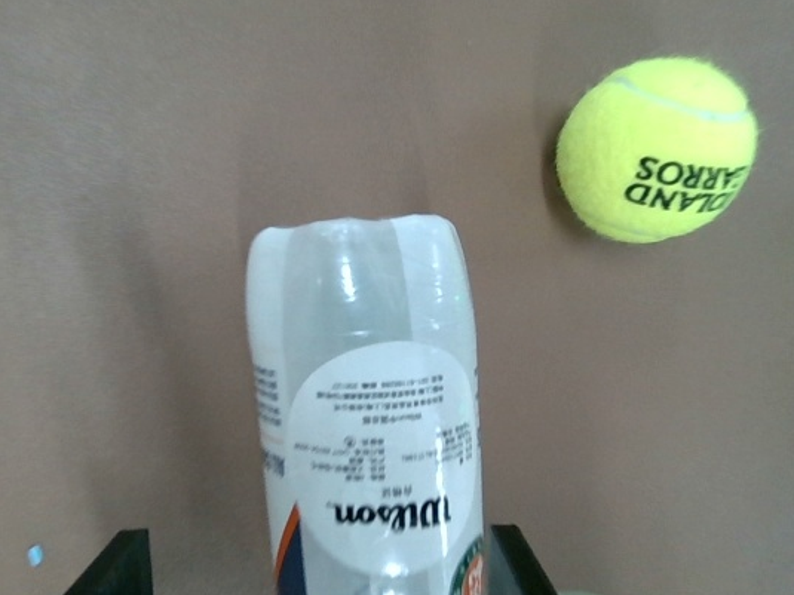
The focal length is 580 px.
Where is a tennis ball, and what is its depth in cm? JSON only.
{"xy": [656, 147], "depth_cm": 19.4}
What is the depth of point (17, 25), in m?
0.19
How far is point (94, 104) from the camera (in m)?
0.20
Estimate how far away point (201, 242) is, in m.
0.21
